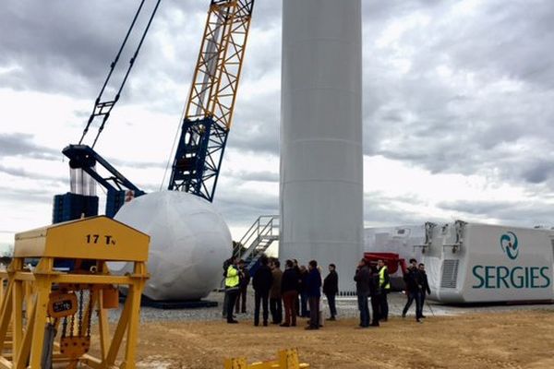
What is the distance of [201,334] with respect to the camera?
453 inches

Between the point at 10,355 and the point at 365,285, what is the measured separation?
7597 mm

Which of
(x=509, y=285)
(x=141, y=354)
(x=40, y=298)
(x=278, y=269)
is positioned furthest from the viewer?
(x=509, y=285)

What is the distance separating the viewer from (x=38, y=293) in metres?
6.56

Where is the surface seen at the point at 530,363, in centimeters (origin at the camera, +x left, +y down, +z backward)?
(-389, 274, -884)

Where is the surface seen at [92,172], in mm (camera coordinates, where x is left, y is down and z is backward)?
(12503, -846, -39125)

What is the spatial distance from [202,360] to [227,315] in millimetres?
5174

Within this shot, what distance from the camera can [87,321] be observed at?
29.0 feet

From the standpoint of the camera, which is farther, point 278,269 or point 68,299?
point 278,269

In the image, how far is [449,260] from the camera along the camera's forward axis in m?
18.7

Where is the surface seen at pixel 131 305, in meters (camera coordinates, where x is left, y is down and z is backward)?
(1.79, 1.50, -7.11)

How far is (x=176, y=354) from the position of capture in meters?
9.20

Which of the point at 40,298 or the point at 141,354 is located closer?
the point at 40,298

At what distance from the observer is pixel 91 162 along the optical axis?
39281mm

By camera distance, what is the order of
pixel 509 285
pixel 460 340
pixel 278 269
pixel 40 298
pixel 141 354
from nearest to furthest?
1. pixel 40 298
2. pixel 141 354
3. pixel 460 340
4. pixel 278 269
5. pixel 509 285

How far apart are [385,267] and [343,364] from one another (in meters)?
6.18

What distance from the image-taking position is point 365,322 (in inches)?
510

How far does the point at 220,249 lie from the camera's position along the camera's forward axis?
1653 cm

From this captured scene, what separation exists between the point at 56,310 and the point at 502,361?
6626mm

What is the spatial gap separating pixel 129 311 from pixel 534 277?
17.0 m

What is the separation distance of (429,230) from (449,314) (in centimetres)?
392

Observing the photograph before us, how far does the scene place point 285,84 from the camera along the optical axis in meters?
20.3

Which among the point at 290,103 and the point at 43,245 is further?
the point at 290,103
